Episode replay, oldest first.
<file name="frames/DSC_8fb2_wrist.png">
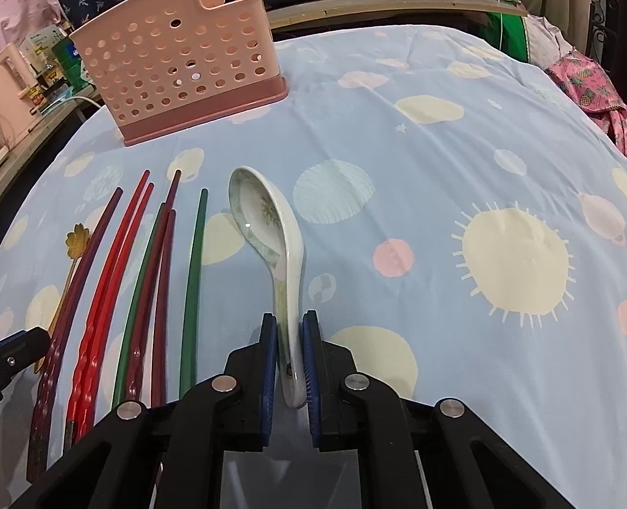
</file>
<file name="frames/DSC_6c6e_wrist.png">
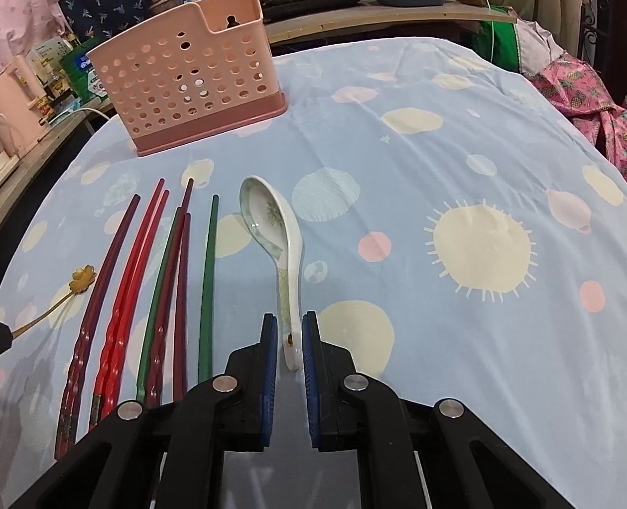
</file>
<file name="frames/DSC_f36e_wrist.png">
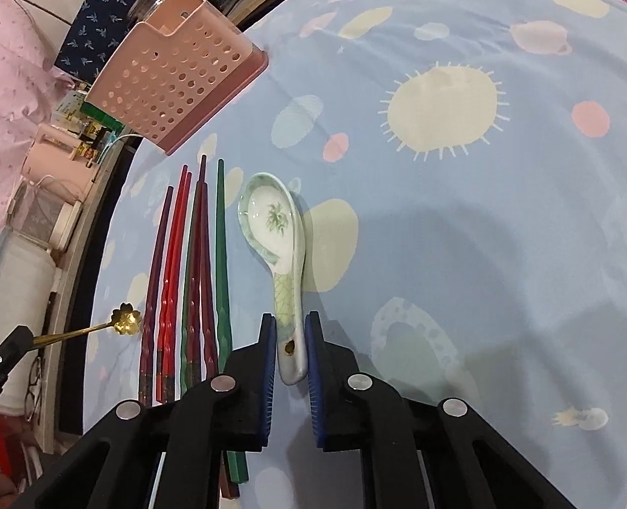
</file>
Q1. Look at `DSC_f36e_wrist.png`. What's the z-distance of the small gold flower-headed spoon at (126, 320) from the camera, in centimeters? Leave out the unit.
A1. 23

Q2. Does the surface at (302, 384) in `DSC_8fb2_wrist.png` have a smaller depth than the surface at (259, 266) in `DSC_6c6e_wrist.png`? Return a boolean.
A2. True

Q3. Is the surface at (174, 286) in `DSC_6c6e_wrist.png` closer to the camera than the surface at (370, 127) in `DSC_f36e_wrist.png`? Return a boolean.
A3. False

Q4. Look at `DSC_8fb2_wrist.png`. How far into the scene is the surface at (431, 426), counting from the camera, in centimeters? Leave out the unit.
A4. 7

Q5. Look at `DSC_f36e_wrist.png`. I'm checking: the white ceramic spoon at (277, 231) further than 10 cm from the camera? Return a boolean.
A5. True

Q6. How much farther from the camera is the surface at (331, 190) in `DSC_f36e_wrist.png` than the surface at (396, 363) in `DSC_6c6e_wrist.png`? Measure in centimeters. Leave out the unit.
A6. 3

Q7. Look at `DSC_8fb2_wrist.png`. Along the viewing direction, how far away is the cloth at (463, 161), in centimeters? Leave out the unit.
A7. 16

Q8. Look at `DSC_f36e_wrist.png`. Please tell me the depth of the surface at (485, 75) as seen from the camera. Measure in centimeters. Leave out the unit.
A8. 12

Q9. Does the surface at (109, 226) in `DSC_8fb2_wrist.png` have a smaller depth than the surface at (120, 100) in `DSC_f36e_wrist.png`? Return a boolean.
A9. True

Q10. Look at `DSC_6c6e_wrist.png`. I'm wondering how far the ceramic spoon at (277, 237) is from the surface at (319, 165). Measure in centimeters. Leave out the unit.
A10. 7

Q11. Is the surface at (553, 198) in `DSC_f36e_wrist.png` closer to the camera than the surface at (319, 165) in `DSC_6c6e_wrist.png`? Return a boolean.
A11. True

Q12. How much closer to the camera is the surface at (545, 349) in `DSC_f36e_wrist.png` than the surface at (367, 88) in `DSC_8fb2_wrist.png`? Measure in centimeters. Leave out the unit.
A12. 16

